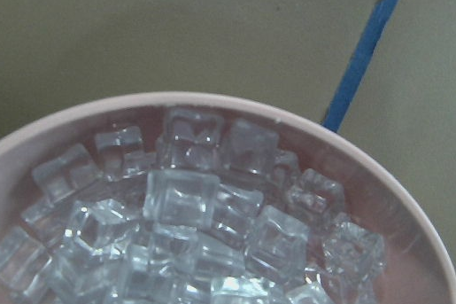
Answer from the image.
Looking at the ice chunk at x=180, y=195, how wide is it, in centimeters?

2.7 cm

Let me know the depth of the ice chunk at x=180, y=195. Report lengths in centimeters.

16.0 cm

